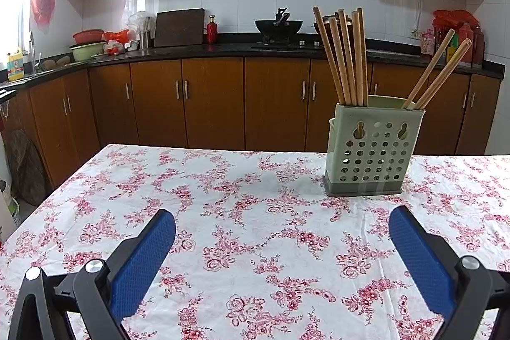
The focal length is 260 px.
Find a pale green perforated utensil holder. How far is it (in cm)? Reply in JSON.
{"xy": [372, 140], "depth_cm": 33.8}
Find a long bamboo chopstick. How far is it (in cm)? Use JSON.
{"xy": [316, 12], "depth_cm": 25.5}
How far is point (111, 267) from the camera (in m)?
0.066
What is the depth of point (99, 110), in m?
1.468
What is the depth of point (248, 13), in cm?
179.2
